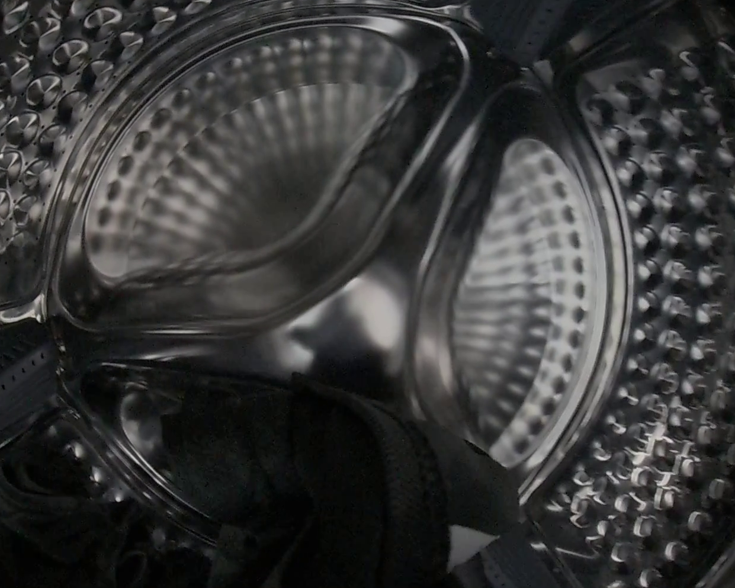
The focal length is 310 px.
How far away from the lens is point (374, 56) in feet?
0.667

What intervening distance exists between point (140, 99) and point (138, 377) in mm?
223

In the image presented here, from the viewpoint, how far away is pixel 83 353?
0.621ft

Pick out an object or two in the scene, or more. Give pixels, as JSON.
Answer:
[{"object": "drum", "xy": [262, 172]}]

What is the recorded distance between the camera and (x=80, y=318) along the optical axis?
0.189 meters

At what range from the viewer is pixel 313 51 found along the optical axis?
7.99 inches

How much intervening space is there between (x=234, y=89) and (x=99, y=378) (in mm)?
256

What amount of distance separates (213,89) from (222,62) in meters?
0.023

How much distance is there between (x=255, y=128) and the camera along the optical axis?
20.2 cm

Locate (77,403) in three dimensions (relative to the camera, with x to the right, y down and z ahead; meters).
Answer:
(-0.250, 0.087, 0.189)

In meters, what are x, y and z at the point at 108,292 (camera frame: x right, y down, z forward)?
(-0.199, -0.007, 0.192)

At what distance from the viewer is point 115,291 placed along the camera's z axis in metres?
0.192

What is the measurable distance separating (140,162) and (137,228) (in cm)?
5.5

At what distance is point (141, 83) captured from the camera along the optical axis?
0.594 feet

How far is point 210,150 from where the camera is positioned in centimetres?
20.1
